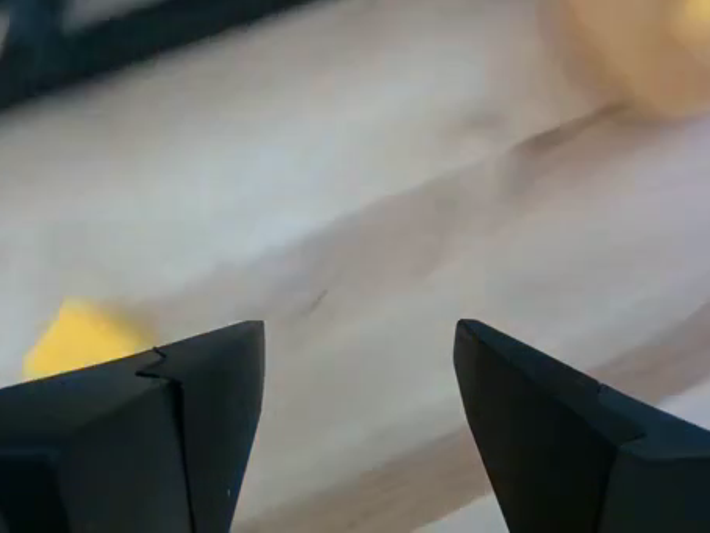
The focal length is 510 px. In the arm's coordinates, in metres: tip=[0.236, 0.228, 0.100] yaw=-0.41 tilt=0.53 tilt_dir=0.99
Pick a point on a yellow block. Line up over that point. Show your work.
Yellow block: pixel (83, 341)
Going straight down, the gripper lands at: (314, 346)
Error right in the picture: about -0.088 m
Error up in the picture: about 0.001 m
Picture right, in the arm's axes = (cos(yaw), sin(yaw)) = (cos(-0.41), sin(-0.41)) = (0.917, -0.399)
Picture up, in the arm's axes = (-sin(yaw), cos(yaw)) = (0.399, 0.917)
Move = error right * picture right + error up * picture up = -0.088 * (0.917, -0.399) + 0.001 * (0.399, 0.917) = (-0.080, 0.036) m
Target = tip + move = (0.236, 0.228) + (-0.080, 0.036) = (0.156, 0.264) m
Length of the move = sqrt((-0.080)^2 + 0.036^2) = 0.088 m
Lined up before moving (within 0.02 m)? 0.088 >= 0.02, so no
